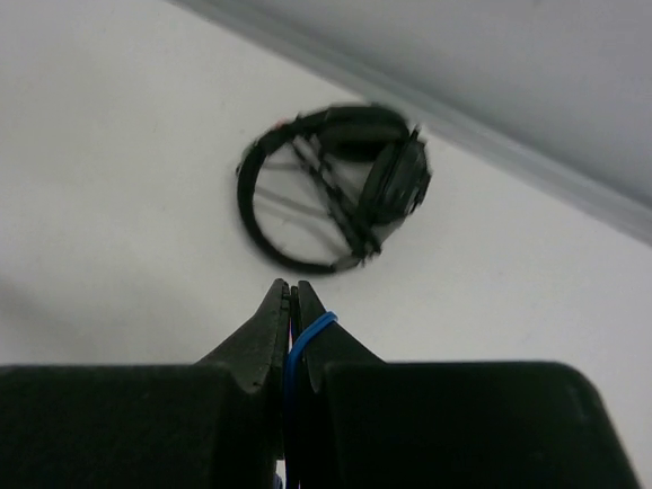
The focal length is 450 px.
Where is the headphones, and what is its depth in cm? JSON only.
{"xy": [367, 134], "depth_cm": 40.2}
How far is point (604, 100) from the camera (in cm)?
43.8
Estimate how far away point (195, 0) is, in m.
0.59
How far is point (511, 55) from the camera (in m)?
0.46
